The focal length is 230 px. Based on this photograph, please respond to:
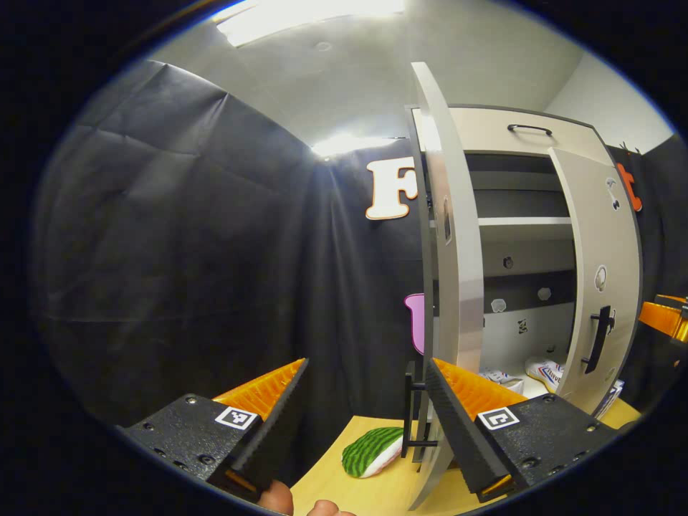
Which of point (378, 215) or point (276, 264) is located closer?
point (276, 264)

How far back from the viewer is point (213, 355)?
16.24 inches

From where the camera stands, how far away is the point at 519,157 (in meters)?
0.318

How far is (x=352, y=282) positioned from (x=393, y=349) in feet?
1.106

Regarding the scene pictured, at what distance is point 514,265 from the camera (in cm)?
52.0

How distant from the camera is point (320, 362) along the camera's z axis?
748mm

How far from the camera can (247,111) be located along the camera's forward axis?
49.1 cm

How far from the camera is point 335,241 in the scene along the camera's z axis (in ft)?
2.972

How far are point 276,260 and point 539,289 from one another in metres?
0.775

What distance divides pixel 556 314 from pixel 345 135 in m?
1.944

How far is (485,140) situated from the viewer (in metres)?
0.329

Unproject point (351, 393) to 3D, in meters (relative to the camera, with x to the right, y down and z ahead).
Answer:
(0.014, 0.647, 0.815)

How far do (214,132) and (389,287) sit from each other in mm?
798

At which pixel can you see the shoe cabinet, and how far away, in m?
(520, 243), 0.519 m

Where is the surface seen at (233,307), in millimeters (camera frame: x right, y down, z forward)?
(-264, 131, 490)

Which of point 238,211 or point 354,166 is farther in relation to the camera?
point 354,166

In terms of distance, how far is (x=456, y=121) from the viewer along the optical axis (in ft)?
1.157

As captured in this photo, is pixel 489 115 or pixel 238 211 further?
pixel 238 211
